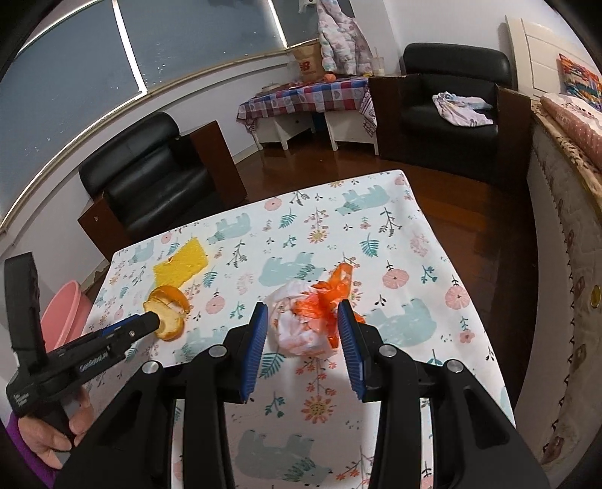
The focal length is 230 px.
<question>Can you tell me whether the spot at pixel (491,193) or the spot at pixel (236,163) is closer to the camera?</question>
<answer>Pretty sure it's the spot at pixel (491,193).</answer>
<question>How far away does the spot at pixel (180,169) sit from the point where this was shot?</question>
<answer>I'd estimate 1.25 m.</answer>
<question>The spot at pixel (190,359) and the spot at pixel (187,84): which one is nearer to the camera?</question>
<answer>Looks like the spot at pixel (190,359).</answer>
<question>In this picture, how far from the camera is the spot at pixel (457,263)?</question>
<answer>That's 0.68 m.</answer>
